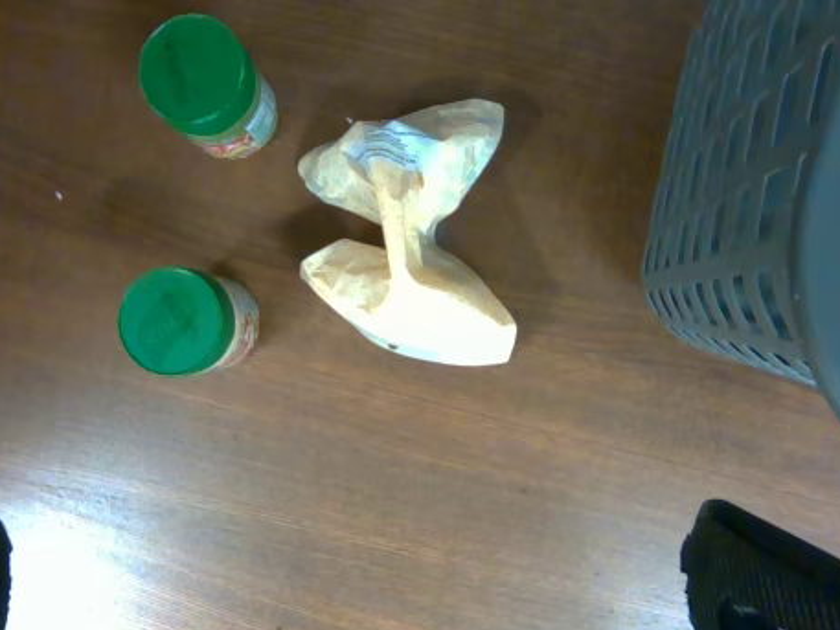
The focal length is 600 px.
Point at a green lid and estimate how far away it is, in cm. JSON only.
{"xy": [197, 72], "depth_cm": 35.3}
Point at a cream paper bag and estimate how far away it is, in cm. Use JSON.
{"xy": [397, 173], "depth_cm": 36.3}
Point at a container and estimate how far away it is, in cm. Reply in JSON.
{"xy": [805, 263], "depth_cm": 13.5}
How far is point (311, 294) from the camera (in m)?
0.432
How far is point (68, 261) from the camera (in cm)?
44.8
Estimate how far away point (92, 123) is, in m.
0.447
